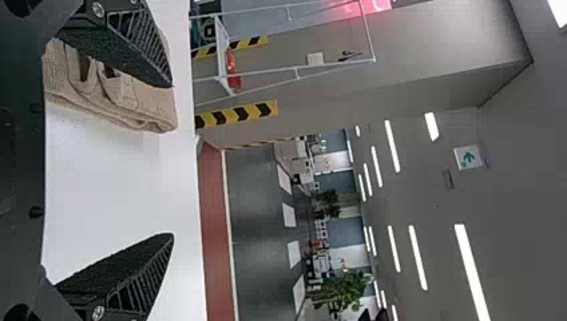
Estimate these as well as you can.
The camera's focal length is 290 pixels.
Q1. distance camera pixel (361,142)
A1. 9.709 m

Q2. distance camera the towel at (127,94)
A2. 0.374 m

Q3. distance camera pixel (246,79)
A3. 2.416 m

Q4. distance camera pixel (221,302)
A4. 2.574 m

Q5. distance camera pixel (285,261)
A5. 6.054 m

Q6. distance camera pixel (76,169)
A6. 0.339 m

